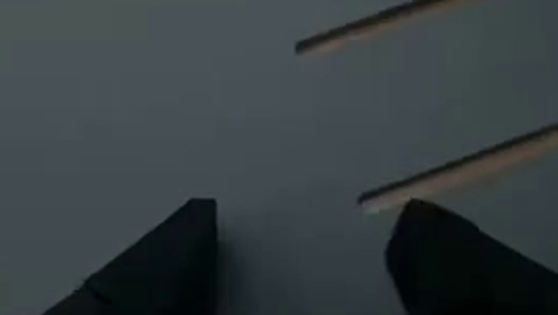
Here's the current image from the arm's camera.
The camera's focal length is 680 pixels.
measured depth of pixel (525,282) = 0.079 m
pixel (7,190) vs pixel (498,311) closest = pixel (498,311)
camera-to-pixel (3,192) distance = 0.122 m
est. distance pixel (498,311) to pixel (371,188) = 0.041 m
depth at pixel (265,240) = 0.115 m
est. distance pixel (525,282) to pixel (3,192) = 0.089 m
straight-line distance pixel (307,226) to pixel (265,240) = 0.007 m
